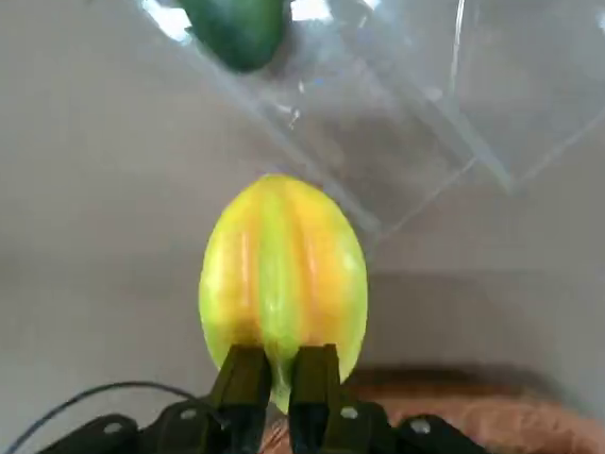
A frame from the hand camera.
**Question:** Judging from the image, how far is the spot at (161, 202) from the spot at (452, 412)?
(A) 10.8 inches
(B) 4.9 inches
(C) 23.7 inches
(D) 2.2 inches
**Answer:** A

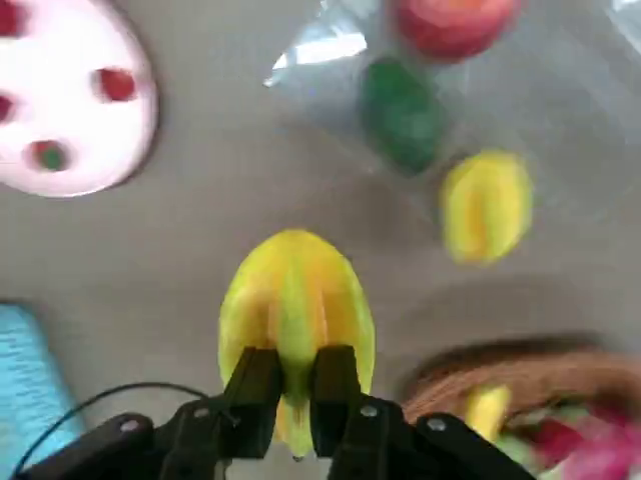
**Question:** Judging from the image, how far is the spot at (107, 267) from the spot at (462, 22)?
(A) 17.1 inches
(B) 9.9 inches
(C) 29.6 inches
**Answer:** A

